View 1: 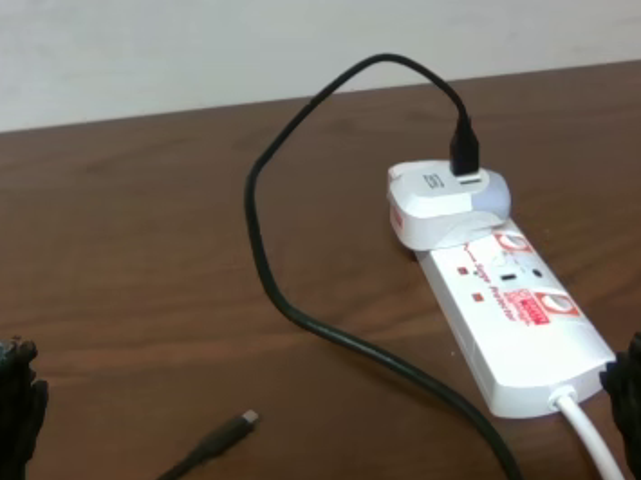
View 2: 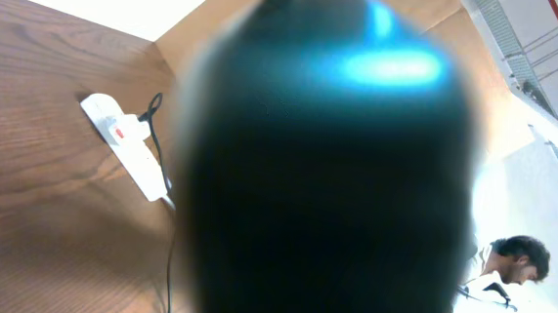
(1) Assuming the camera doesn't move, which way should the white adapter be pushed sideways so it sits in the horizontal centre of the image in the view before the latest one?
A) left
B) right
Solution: A
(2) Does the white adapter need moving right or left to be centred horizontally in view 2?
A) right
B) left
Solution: A
